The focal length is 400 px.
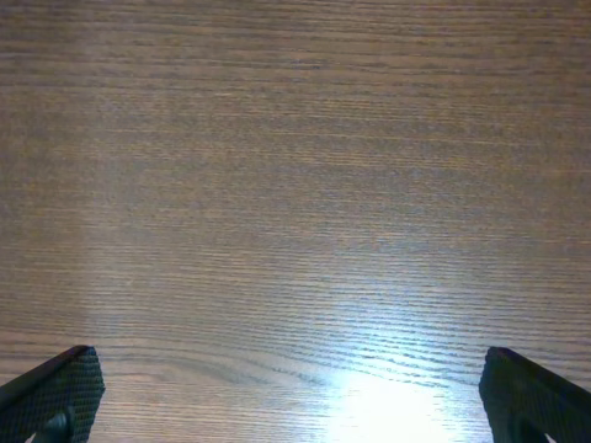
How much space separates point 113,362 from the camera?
0.24 m

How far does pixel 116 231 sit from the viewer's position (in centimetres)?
22.6

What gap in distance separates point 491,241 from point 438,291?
4.1 centimetres

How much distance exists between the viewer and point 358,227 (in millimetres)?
227

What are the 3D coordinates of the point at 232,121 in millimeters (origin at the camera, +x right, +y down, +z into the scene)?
(-34, -54, 214)

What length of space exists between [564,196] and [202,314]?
0.22m

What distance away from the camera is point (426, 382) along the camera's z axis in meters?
0.25

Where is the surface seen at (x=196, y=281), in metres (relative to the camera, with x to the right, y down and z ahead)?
(-0.058, 0.035, 0.233)

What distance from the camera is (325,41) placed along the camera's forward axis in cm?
20.7

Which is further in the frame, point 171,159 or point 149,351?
point 149,351

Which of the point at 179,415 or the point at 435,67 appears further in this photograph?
the point at 179,415

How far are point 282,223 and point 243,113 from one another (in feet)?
0.21

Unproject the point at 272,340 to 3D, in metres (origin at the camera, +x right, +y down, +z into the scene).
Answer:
(-0.014, 0.072, 0.241)

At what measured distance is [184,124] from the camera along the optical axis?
214 millimetres

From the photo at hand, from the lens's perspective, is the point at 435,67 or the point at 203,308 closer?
the point at 435,67

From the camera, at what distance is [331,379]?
0.25 meters

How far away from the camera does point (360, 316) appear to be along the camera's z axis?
0.783ft

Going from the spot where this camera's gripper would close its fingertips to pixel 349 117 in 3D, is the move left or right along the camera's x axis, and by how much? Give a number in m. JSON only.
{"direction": "right", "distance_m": 0.031}

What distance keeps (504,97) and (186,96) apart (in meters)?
0.17

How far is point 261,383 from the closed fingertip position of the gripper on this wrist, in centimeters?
16.6

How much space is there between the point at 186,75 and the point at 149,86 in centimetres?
2.1

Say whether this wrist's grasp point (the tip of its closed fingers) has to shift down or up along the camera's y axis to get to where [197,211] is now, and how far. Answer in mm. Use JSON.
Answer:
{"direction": "up", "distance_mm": 40}

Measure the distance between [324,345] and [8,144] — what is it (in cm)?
21.3

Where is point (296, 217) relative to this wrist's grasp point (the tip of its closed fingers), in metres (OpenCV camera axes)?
(0.003, -0.037, 0.131)

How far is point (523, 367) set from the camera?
0.08 metres
